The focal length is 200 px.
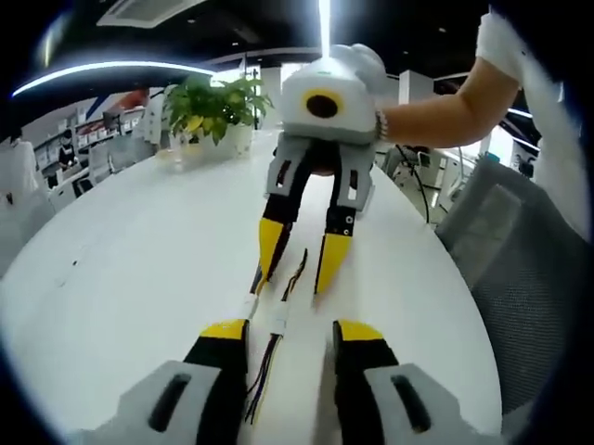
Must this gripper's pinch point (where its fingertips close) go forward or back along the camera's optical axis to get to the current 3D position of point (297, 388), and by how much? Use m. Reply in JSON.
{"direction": "back", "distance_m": 0.020}

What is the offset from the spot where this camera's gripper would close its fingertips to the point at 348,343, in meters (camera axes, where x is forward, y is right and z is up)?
(-0.040, 0.030, -0.007)

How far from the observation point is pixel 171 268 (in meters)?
0.197

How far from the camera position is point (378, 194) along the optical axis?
400 mm

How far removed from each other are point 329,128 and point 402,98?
5.223m

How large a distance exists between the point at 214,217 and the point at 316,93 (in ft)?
0.803

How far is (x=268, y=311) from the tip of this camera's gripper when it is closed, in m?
0.049

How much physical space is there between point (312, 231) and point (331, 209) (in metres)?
0.121

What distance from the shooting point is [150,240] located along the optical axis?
0.238 m

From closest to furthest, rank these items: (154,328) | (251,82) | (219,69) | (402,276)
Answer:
(154,328), (402,276), (251,82), (219,69)

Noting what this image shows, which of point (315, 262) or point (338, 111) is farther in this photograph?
point (315, 262)

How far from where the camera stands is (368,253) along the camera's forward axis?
233 mm

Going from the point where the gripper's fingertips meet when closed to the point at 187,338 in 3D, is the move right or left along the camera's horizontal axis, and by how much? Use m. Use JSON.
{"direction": "left", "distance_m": 0.088}

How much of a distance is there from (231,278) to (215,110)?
0.542m

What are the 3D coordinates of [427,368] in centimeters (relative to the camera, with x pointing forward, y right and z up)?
(10.4, 11.1, -11.7)

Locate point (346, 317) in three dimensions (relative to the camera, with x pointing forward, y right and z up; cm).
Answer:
(15.8, 4.6, -7.8)

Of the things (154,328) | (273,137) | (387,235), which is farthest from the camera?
(273,137)

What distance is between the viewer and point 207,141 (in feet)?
1.799

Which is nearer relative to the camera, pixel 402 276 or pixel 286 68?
pixel 402 276

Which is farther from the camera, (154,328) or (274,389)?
(154,328)

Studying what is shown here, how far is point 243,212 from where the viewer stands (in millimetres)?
310

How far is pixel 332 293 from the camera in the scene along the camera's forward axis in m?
0.182

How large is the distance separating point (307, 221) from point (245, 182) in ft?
0.691

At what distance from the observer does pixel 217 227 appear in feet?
0.889

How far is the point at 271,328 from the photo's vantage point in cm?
14.8

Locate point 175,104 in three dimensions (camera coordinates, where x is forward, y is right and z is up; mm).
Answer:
(452, -384, 404)

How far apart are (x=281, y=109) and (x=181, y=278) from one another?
0.194m
